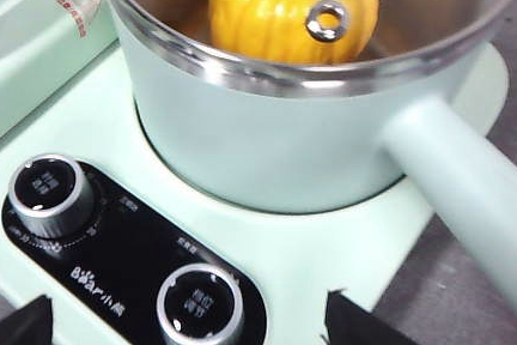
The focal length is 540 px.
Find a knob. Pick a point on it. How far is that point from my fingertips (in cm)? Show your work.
Where the fingertips would meet: pixel (192, 311), depth ≈ 12.3 cm
Knob: pixel (49, 192), depth ≈ 23.1 cm
Ahead = object depth - fingertip depth = 23.1 - 12.3 = 10.8 cm
Right of the fingertips ≈ -6.0 cm
Down from the fingertips ≈ -2.5 cm
Total distance = √(ahead² + right² + down²) = √(10.8² + (-6.0)² + (-2.5)²) = 12.6 cm
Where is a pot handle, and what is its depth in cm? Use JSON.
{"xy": [496, 210], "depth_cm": 16.7}
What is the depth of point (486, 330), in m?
0.265
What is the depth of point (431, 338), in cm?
26.4
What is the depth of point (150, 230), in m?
0.240
